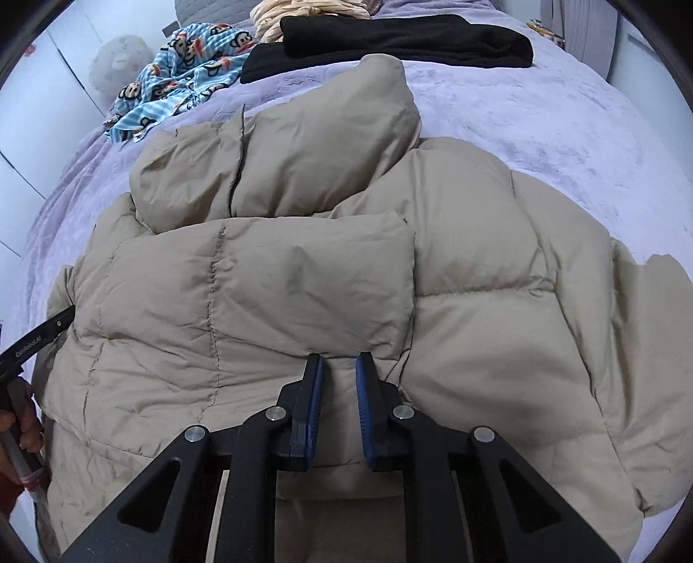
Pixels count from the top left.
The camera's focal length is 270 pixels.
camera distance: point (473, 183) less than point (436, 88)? yes
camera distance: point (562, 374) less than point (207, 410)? yes
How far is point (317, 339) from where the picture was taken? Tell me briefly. Depth: 109 mm.
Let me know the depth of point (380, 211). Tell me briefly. About 114 mm from the camera.
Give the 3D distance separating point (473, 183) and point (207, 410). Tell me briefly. I'd say 172 mm.
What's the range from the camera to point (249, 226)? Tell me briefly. That's 125 mm.
